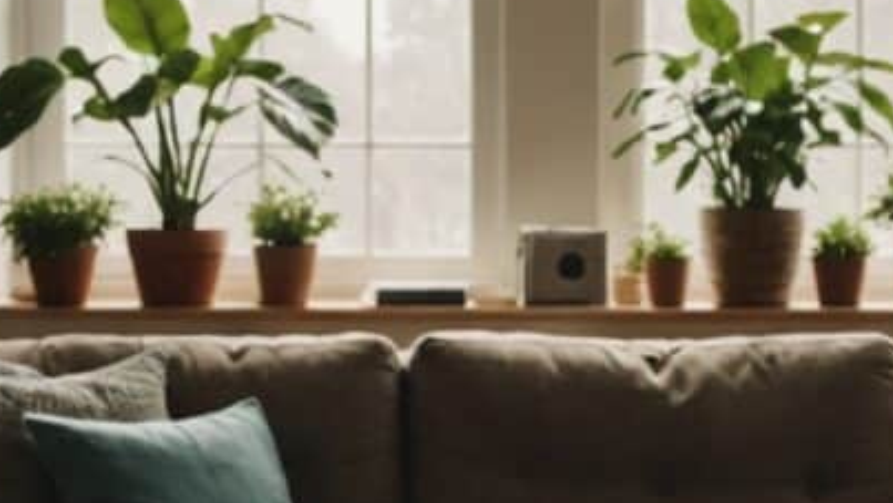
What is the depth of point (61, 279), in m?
4.68
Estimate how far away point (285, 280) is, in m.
4.71
